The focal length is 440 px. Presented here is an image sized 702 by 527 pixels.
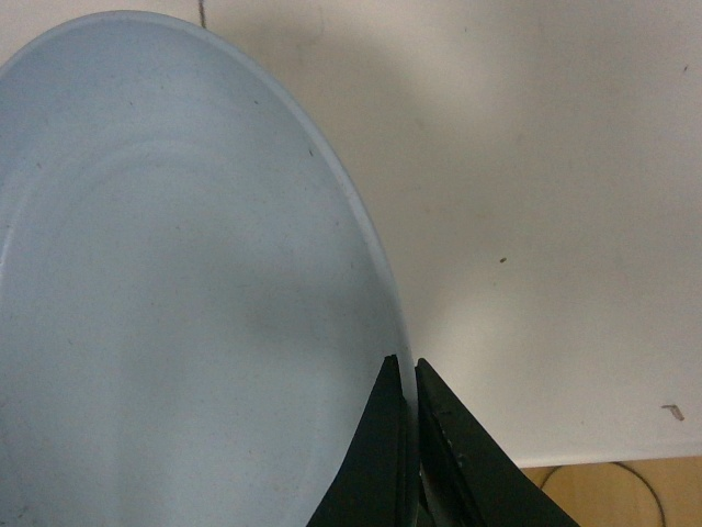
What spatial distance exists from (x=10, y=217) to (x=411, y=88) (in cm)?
16.9

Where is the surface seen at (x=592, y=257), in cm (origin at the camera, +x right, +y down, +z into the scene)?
(10.0, -0.5, 18.0)

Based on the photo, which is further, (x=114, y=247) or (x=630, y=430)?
(x=630, y=430)

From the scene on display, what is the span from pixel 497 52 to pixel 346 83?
0.220 feet

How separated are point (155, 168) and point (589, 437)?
194 millimetres

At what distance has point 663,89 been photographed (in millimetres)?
180

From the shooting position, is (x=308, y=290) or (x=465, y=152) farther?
(x=465, y=152)

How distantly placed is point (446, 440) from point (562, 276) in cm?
13.1

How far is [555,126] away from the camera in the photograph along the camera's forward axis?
0.603 ft

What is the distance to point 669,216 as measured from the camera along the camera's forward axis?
6.97 inches

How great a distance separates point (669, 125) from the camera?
0.588 ft

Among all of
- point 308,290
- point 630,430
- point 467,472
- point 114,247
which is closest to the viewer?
point 467,472

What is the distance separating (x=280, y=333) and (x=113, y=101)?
0.309 ft

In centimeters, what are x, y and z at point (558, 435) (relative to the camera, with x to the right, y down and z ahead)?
(8.5, 6.8, 17.8)

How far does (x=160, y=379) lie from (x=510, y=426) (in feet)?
0.450

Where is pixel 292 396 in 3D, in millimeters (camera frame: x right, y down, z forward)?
(-17, 36, 124)

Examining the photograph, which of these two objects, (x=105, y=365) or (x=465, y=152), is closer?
(x=105, y=365)

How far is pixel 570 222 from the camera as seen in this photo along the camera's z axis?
181mm

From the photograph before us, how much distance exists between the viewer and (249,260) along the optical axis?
0.129 metres

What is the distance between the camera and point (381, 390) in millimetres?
84

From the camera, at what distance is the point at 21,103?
14.8 cm

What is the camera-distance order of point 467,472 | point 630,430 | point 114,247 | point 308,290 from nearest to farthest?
point 467,472, point 308,290, point 114,247, point 630,430

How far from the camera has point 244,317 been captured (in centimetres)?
13.1
